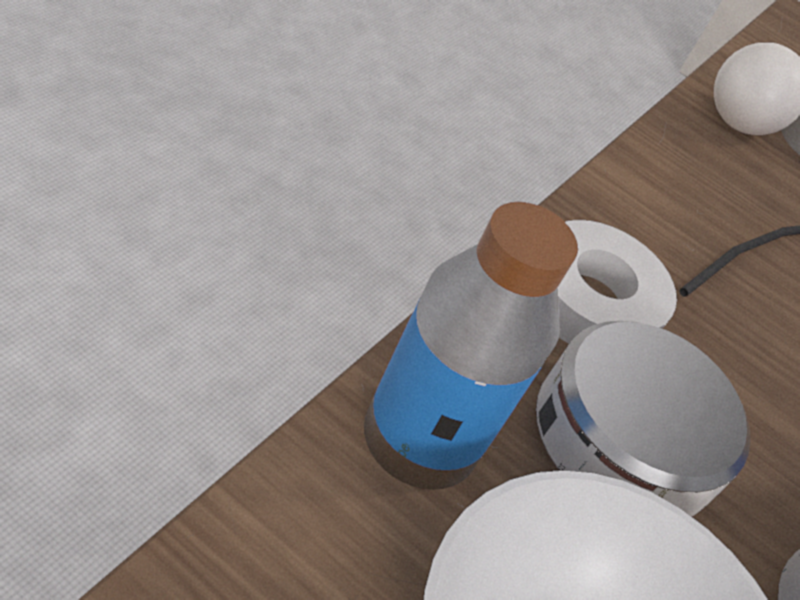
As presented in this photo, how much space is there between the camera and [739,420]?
15.82 inches

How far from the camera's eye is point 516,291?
307 mm

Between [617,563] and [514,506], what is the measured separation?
5.0 cm

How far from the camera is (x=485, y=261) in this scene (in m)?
0.309

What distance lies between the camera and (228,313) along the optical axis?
1.499 m

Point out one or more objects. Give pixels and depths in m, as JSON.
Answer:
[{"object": "bottle", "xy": [471, 348], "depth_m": 0.317}]

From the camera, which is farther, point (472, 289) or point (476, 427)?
point (476, 427)

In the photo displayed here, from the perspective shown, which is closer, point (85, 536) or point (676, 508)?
point (676, 508)

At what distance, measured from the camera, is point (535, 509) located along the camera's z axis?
345 mm

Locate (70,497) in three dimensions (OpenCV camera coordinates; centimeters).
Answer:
(-41.8, 25.1, 123.0)

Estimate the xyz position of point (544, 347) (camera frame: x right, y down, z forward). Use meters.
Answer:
(0.048, 0.016, 0.324)

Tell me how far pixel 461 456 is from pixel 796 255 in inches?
11.50

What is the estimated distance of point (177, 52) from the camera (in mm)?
1884

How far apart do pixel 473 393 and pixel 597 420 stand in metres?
0.072

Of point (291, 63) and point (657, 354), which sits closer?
point (657, 354)

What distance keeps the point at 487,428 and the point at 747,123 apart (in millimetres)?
347

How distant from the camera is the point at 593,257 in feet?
1.569

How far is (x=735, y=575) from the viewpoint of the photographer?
1.107 ft
